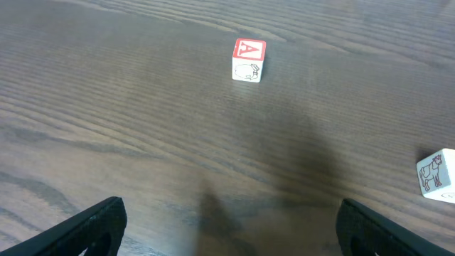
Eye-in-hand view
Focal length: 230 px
Q1. Which way, right or left in the image, would the block near (249,55) be shoved if the cube near (436,166) were pushed straight into it?
A1. left

Q2. Say someone nudges the cube near (436,166) straight away from the middle of the picture. Would it slide right or left?
A2. right

